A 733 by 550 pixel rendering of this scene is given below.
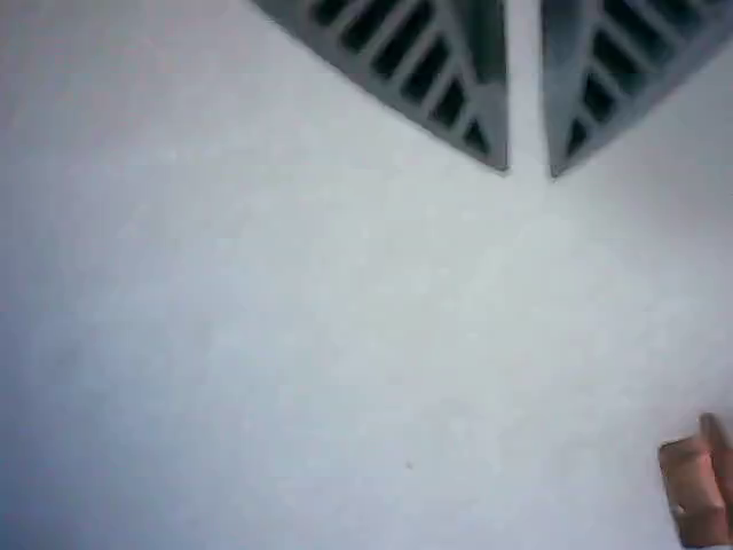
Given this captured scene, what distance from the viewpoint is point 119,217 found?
0.555 ft

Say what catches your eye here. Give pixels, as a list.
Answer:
- copper bolt [699,494]

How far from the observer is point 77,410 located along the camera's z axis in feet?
0.536

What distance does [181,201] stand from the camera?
0.565ft

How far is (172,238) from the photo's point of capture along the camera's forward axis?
170 mm

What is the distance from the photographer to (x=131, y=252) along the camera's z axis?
168 mm

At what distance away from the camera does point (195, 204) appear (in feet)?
0.565
